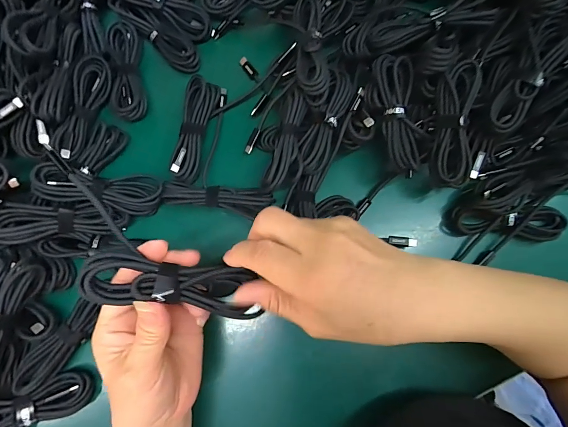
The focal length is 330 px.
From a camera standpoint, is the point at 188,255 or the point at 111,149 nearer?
the point at 188,255

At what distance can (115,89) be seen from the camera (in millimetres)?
346

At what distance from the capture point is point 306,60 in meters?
0.32

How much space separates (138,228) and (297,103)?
19.9 centimetres

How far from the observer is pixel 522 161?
32.2 centimetres

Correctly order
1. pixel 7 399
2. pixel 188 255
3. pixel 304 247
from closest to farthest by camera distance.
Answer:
pixel 304 247, pixel 188 255, pixel 7 399

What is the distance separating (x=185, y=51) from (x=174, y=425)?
0.34m

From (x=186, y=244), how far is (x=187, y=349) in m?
0.11

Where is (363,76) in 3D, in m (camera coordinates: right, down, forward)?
(0.079, -0.136, 0.331)

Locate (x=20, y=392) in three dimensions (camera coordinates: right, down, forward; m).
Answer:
(-0.226, 0.153, 0.286)

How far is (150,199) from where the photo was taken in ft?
1.05

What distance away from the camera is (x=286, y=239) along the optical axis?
0.623 feet

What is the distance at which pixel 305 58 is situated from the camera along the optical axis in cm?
31.6

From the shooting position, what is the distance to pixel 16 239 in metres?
0.29

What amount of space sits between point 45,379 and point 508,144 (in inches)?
19.27

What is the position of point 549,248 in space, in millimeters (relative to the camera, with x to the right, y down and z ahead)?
(502, 66, 630)

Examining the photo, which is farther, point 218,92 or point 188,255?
point 218,92

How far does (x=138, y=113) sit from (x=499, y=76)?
35.1 cm

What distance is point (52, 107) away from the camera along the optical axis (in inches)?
12.61

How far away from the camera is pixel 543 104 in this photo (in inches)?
12.23

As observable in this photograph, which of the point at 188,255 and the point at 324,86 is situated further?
the point at 324,86

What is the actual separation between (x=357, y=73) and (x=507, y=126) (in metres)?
0.15

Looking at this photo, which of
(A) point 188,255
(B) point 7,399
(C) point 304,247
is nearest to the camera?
(C) point 304,247
